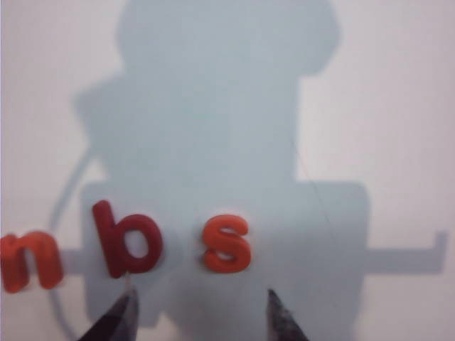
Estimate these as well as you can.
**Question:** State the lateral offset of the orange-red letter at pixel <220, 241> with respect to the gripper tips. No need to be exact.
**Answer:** right by 4 millimeters

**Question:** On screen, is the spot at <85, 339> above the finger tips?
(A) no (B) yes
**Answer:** A

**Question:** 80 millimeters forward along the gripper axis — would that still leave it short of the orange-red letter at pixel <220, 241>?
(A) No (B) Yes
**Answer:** A

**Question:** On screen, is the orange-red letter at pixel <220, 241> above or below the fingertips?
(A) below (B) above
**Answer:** B

